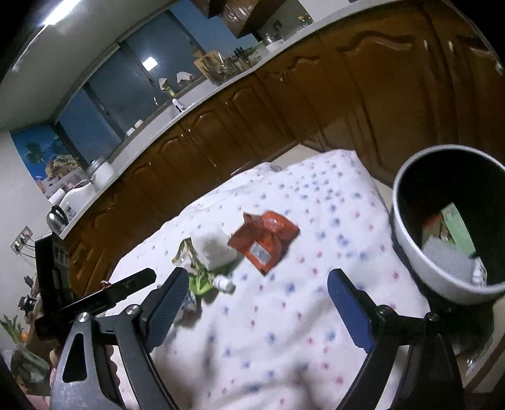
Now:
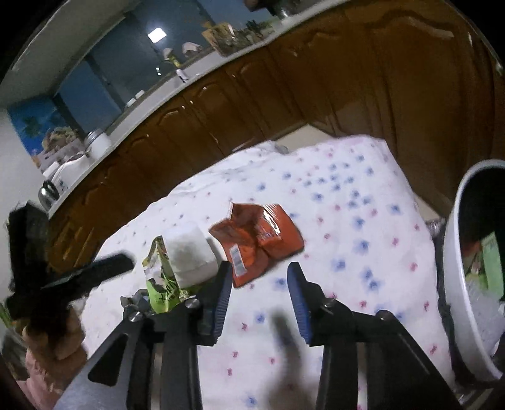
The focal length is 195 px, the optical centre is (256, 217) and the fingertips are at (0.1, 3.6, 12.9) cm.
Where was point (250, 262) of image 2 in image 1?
[271, 248]
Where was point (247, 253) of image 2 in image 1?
[266, 242]
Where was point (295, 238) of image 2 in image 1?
[293, 226]
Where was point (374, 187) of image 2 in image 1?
[343, 184]
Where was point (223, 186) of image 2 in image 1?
[233, 199]
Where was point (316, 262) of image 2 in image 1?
[306, 237]
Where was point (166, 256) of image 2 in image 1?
[193, 251]
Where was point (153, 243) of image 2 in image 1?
[182, 244]
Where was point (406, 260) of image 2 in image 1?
[366, 225]
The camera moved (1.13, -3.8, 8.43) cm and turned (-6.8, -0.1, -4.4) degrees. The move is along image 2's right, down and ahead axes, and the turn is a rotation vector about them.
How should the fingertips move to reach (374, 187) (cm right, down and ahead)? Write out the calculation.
Match in image 1: (343, 184)
Lens distortion: too large to triangulate
Estimated depth ≈ 17.2 cm
Right of the camera ≈ 12.1 cm
Down from the camera ≈ -3.0 cm
Offset = (right, down, depth) − fingertips = (12.1, -3.0, 17.2) − (0.1, 3.6, 12.9) = (12.0, -6.6, 4.3) cm
Would closing now pinch that exact spot? no
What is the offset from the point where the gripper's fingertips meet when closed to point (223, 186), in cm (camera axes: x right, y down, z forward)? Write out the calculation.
Match in image 1: (233, 199)
Lens distortion: small
Without the rotation = (233, 199) rotated by (6.8, 0.1, 4.4) degrees = (235, 174)
Parallax in x = 235 − 223 = 12 px
Pixels from centre = 235 − 256 = -21 px
Depth = (focal length × move right − pixels from centre × move ahead) ÷ parallax = (195 × 1.13 − (-21) × 8.43) ÷ 12 = (220.35 − (-177.03)) ÷ 12 = 397.38 ÷ 12 = 33.1 cm
Right of the camera = (x − centre x) × depth ÷ focal length = (223 − 256) × 33.1 ÷ 195 = -5.6 cm
Down from the camera = (y − centre y) × depth ÷ focal length = (186 − 217) × 33.1 ÷ 195 = -5.3 cm
Offset = (right, down, depth) − fingertips = (-5.6, -5.3, 33.1) − (0.1, 3.6, 12.9) = (-5.7, -8.9, 20.2) cm
Would closing now pinch that exact spot? no
